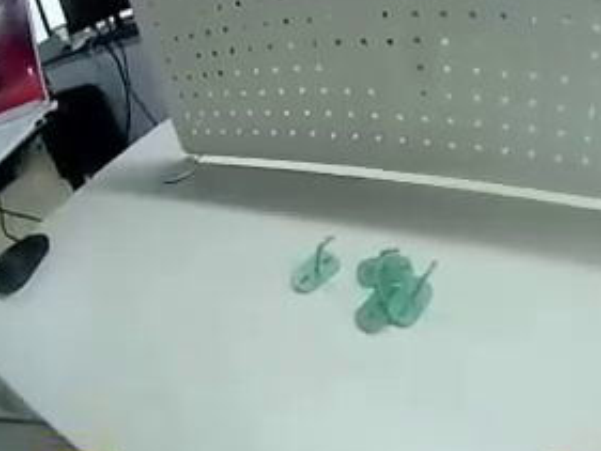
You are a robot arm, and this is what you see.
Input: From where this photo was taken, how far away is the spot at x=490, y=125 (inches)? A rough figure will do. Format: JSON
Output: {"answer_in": 15}
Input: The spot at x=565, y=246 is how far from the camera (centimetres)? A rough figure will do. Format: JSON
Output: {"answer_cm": 34}
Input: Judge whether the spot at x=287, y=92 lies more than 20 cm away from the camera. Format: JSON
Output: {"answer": true}
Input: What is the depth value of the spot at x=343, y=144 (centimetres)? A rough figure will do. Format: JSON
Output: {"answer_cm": 48}
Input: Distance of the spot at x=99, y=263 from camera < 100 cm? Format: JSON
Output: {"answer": true}
